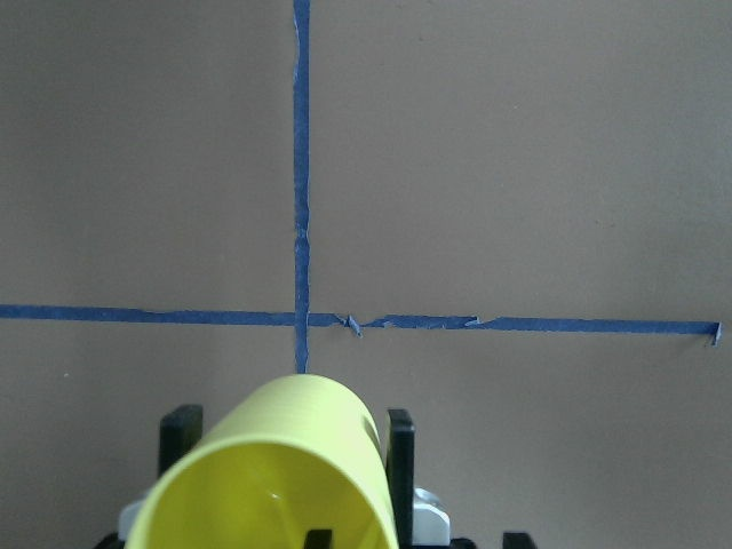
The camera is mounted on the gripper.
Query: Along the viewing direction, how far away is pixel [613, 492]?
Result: 419 mm
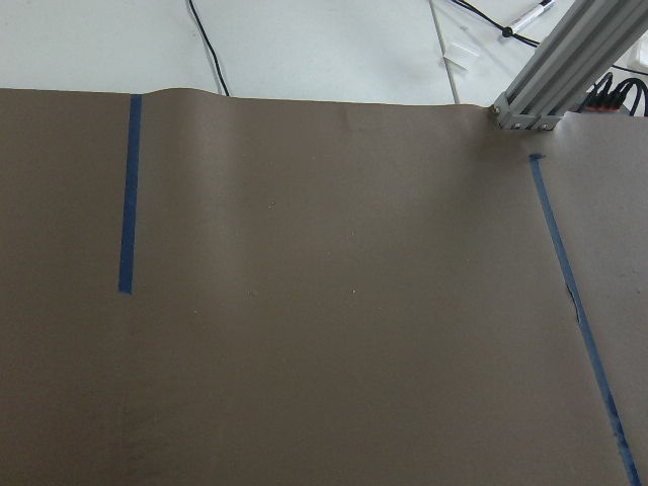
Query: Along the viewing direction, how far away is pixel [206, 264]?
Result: 389 mm
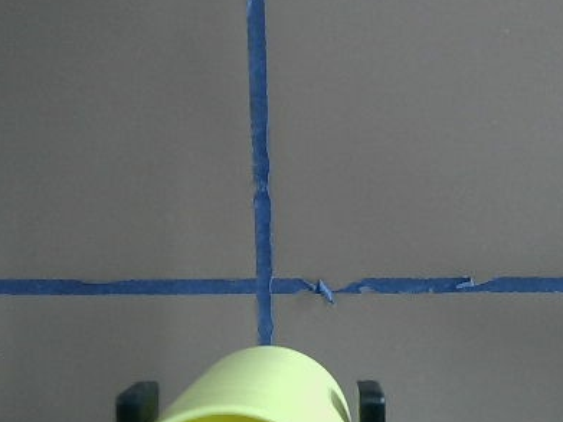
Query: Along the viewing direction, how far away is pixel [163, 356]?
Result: 414 mm
